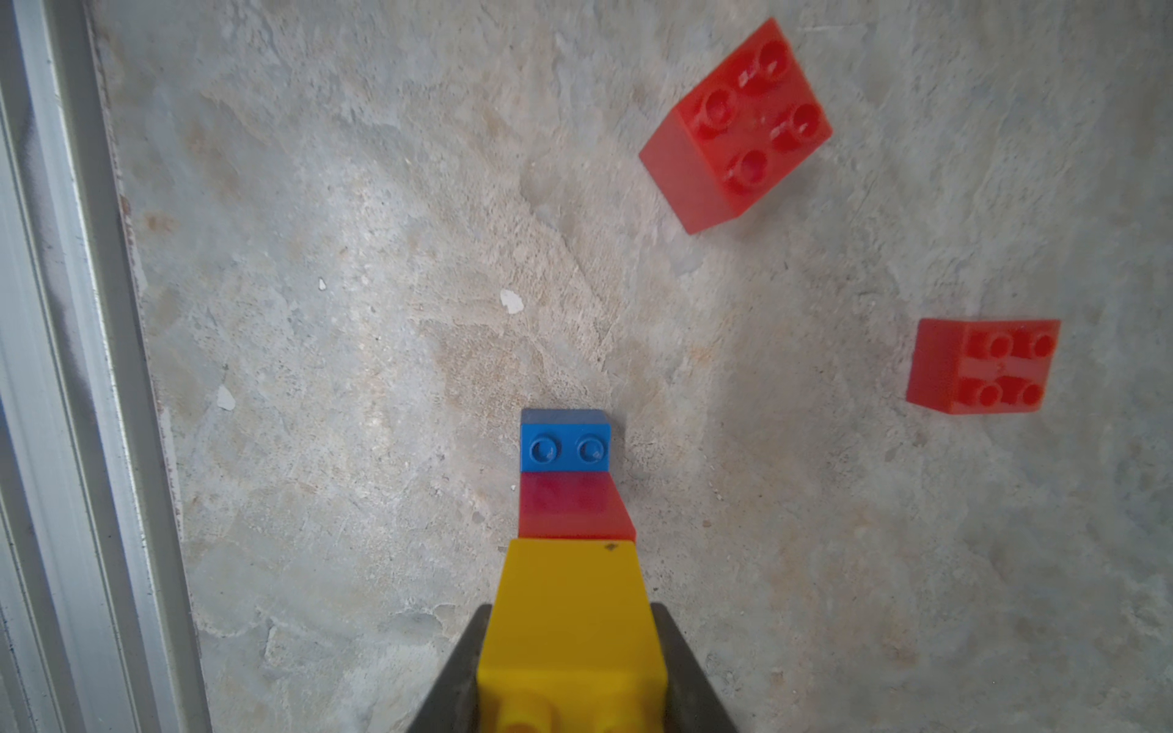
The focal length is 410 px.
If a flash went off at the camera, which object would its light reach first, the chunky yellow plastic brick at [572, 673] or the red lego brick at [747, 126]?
The chunky yellow plastic brick.

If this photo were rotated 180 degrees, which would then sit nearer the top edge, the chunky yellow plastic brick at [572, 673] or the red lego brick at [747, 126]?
The chunky yellow plastic brick.

